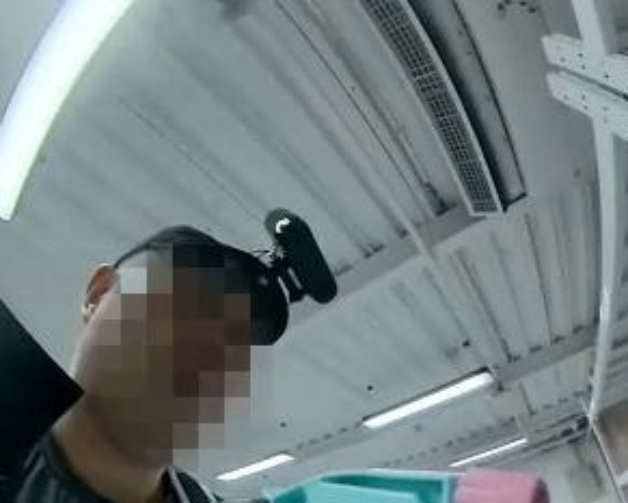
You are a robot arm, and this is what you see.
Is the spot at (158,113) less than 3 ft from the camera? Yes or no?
No.

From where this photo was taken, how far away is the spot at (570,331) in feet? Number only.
8.2

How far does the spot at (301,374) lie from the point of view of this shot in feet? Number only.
8.8

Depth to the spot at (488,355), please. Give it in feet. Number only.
8.7

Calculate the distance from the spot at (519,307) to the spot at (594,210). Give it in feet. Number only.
3.1

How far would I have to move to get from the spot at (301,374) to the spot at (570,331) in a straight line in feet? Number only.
8.7

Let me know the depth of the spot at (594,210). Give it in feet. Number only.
5.7

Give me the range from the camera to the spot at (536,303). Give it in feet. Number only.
7.4

